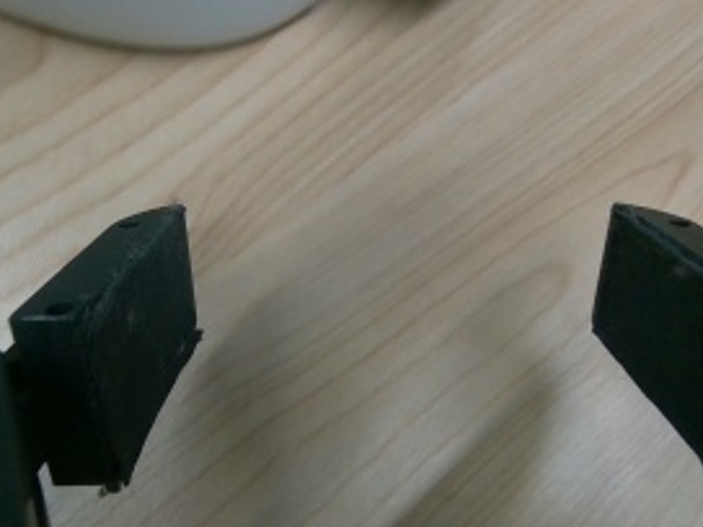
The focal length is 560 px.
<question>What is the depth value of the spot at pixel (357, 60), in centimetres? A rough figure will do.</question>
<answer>I'd say 14 cm.</answer>
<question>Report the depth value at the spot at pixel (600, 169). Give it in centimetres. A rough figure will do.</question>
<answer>Roughly 13 cm.</answer>
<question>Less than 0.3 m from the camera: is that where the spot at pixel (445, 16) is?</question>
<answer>Yes.</answer>
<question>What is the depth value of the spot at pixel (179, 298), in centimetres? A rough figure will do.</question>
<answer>About 9 cm from the camera.</answer>
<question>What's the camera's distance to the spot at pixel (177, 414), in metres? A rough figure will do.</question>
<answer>0.10 m or so.</answer>
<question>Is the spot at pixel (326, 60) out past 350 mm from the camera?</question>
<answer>No.</answer>
